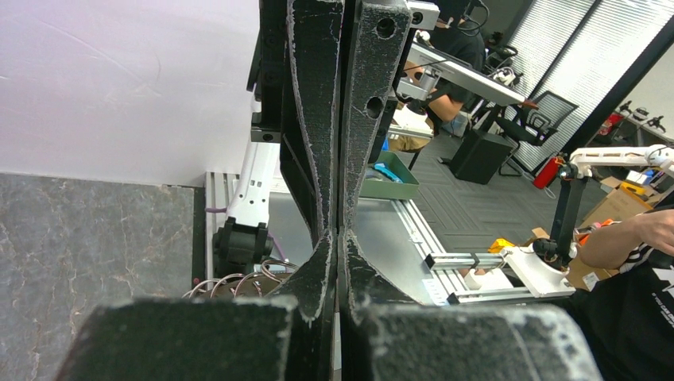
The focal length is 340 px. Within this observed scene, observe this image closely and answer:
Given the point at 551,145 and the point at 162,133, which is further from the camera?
the point at 551,145

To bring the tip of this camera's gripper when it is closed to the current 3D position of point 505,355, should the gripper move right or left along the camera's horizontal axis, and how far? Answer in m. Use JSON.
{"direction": "right", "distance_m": 0.016}

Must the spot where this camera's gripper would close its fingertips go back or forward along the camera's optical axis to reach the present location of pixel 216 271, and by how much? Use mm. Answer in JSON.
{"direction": "forward", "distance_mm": 458}

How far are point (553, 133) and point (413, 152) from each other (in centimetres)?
271.0

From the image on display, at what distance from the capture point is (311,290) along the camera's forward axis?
81 millimetres

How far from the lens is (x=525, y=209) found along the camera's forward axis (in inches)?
125.22

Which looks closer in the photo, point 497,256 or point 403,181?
point 497,256

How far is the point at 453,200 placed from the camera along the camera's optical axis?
2.82 metres

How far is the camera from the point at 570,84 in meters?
3.67

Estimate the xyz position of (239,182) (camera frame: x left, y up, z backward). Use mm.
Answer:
(158, 13, -526)

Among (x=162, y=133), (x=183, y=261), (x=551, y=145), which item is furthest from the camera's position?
(x=551, y=145)

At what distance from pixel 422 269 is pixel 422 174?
7.452 ft

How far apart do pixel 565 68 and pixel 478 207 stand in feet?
7.03

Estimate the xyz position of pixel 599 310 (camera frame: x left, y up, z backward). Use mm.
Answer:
(-606, -282, -800)

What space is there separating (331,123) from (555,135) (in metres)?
4.34

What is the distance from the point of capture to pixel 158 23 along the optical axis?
0.61 metres

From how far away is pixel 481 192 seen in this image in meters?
3.14

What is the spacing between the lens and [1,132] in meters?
0.64

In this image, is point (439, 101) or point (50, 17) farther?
point (439, 101)

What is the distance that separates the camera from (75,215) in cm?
61.7

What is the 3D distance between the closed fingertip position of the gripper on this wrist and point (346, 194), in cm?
1.9

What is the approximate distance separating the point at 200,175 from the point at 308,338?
0.85 metres

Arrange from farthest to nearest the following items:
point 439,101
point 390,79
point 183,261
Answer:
point 439,101
point 183,261
point 390,79

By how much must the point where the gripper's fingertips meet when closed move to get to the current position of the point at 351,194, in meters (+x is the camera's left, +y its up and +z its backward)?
(-0.006, 0.017, -0.008)

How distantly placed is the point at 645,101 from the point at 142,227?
459.5 centimetres

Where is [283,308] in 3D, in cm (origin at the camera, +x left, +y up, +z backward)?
(0.6, -1.3, -3.7)

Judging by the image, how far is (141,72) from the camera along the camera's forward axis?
649 mm
